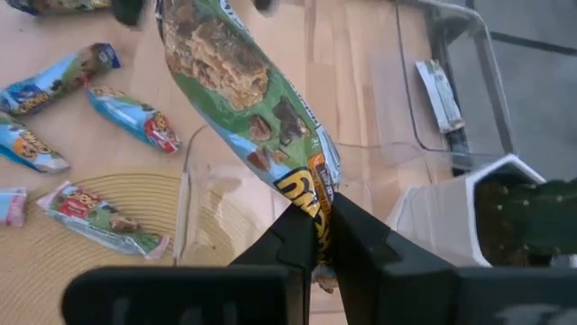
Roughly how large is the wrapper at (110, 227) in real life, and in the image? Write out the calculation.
Real span ≈ 12.9 cm
Edge pixels: (50, 193), (161, 256)
Apparent span = √((161 - 50)² + (256 - 193)²) = 128 px
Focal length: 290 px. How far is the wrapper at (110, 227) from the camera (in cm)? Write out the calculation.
Distance from the camera = focal length · real span / apparent span = 290 · 12.9 / 128 = 29.2 cm
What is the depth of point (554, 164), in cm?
183.1
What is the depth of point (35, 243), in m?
0.289
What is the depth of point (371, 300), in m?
0.065
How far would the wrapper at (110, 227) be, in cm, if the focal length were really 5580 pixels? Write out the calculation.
Distance from the camera = focal length · real span / apparent span = 5580 · 12.9 / 128 = 562.4 cm
